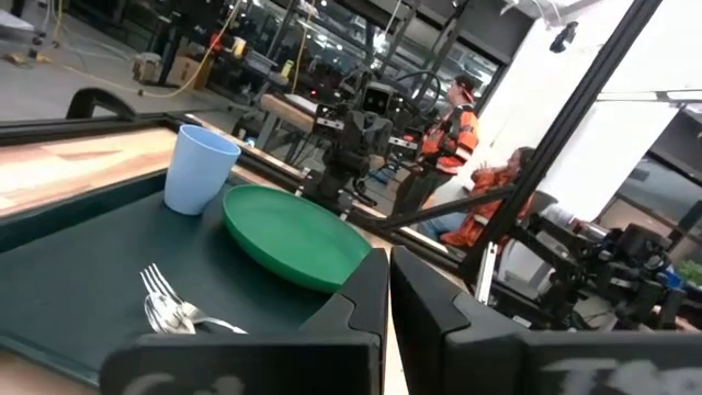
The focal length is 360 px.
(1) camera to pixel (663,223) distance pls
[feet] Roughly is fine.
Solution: 15
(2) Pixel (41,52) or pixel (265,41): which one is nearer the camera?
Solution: pixel (41,52)
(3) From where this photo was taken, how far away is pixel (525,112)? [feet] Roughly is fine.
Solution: 15
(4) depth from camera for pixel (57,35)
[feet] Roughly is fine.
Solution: 12
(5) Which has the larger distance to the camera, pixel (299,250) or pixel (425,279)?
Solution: pixel (299,250)
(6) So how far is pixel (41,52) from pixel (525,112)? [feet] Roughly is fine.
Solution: 17
